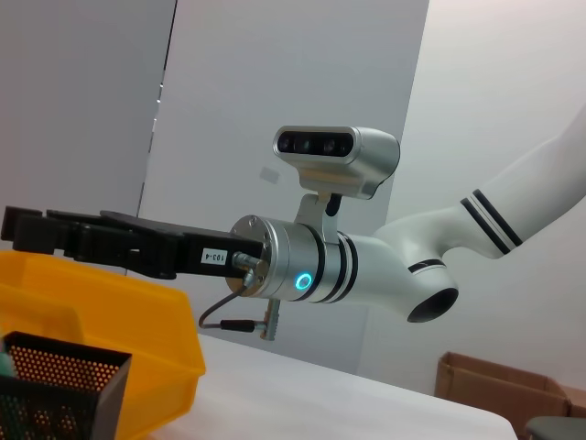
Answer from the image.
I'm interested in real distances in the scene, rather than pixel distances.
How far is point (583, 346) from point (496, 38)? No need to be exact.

About 1.6 meters

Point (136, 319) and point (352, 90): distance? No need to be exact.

About 0.6 meters

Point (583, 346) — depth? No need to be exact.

About 2.8 meters

